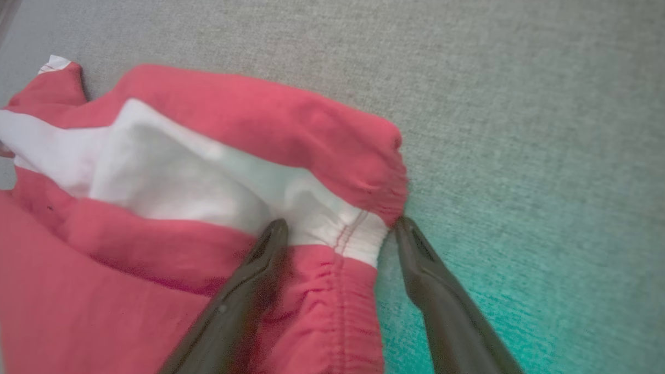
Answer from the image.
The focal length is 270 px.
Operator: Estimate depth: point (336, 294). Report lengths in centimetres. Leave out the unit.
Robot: 8.6
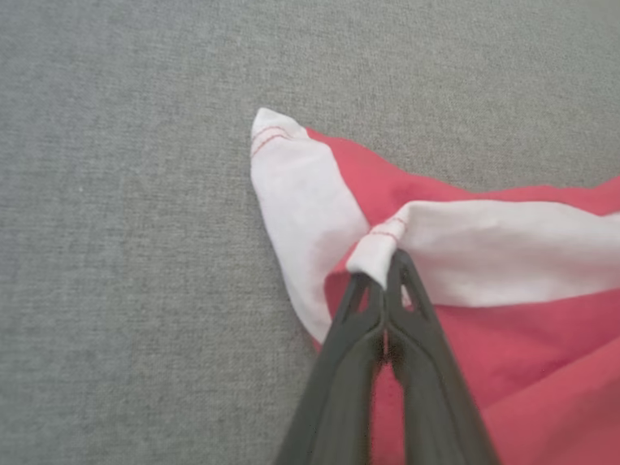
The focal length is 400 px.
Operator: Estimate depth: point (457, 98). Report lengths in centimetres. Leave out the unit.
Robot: 18.1
